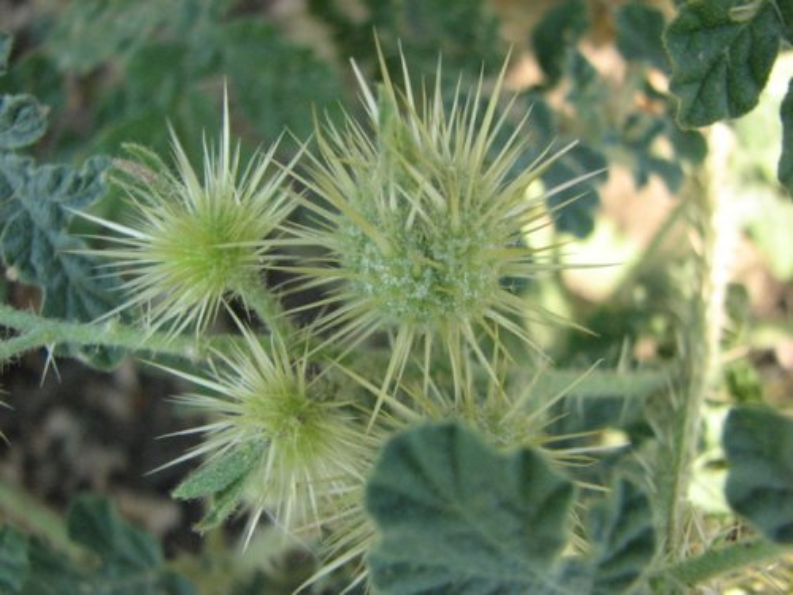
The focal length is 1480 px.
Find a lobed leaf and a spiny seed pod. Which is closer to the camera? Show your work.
Lobed leaf: at (111, 537), depth ≈ 17.7 cm
Spiny seed pod: at (424, 222), depth ≈ 13.1 cm
Comparison: 13.1 < 17.7
Closer to the camera: spiny seed pod
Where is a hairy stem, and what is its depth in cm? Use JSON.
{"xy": [265, 307], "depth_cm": 14.0}
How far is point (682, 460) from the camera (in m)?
0.153
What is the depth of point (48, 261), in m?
0.148
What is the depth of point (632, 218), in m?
0.241
